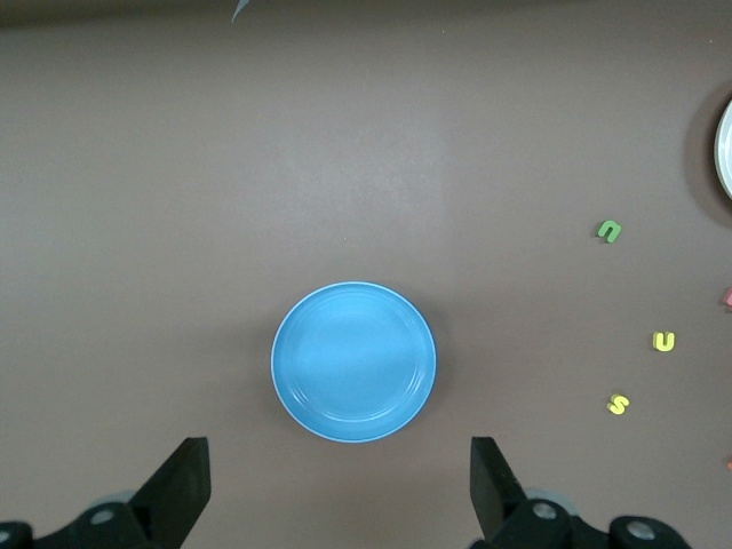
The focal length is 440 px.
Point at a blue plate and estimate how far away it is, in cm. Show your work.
Position in the image: (355, 359)
Edge pixels: (271, 362), (435, 362)
Apparent size = 435 - 271 = 164 px
True size ≈ 19.7 cm
Depth = focal length × true size / apparent size = 440 × 19.7 / 164 = 52.9 cm
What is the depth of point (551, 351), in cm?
56.4
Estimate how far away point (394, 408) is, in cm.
55.1
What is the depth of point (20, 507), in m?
0.557
